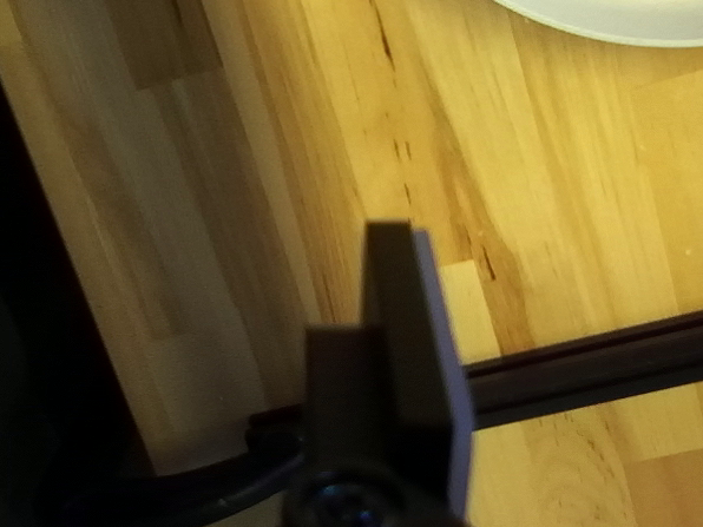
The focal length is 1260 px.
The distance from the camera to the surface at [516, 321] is 19.6 in.
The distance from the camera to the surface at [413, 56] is 18.2 in.
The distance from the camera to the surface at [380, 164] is 18.8 in.
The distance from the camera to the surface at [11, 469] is 24.5 in.
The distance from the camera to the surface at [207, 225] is 19.2 in.
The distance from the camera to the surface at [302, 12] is 18.0 in.
